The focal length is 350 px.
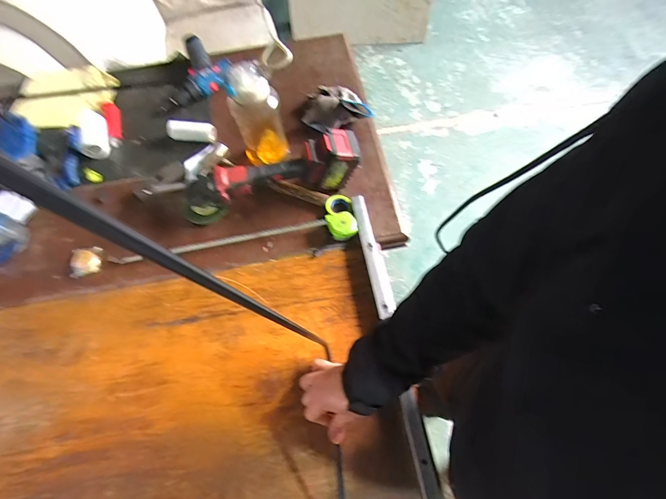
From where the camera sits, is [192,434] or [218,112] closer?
[192,434]

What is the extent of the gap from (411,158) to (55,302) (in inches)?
61.96

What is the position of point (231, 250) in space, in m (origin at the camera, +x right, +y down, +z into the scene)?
(-0.218, 0.003, 0.748)

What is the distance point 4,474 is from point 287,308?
0.546 metres

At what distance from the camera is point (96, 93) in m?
0.990

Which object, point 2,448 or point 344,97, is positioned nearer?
point 2,448

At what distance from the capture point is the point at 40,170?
866mm

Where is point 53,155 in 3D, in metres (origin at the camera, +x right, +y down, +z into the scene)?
(-0.696, -0.235, 0.870)

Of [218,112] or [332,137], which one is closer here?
[332,137]

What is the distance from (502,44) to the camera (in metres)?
2.211

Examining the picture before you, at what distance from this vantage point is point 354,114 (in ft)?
2.865

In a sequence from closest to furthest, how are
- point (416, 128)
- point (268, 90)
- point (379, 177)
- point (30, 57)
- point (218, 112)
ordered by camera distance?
1. point (268, 90)
2. point (379, 177)
3. point (218, 112)
4. point (30, 57)
5. point (416, 128)

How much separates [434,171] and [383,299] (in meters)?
1.262

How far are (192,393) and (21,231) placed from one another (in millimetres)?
550

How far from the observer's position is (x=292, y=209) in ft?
2.588

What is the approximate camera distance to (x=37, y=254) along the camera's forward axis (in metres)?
0.768

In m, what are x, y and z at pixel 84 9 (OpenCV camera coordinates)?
(-1.141, -1.102, 1.599)

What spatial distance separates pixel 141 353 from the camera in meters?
0.675

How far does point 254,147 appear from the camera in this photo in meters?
0.791

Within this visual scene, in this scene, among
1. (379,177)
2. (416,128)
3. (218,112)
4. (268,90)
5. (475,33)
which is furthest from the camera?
(475,33)

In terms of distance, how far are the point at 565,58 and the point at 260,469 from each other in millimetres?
2598

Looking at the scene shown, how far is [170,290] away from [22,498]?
1.307 feet

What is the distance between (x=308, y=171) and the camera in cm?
75.0
